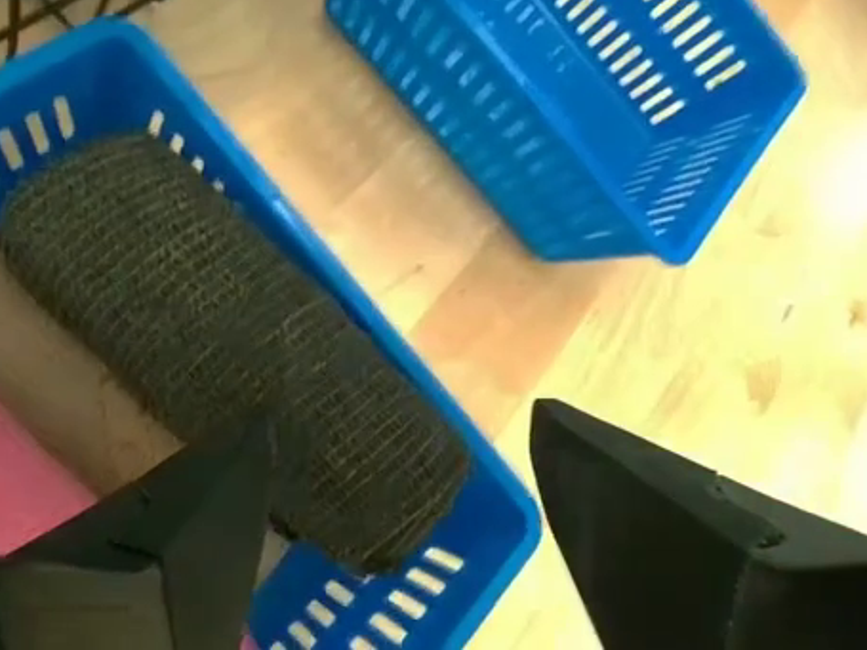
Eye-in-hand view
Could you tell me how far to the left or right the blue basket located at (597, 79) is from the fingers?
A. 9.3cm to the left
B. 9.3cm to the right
B
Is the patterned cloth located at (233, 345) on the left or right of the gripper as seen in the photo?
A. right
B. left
B
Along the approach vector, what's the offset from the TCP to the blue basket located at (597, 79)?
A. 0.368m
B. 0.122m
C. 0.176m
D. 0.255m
C
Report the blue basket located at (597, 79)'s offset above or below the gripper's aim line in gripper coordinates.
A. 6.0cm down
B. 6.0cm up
B
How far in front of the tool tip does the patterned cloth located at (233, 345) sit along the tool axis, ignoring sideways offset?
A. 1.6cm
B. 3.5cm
A
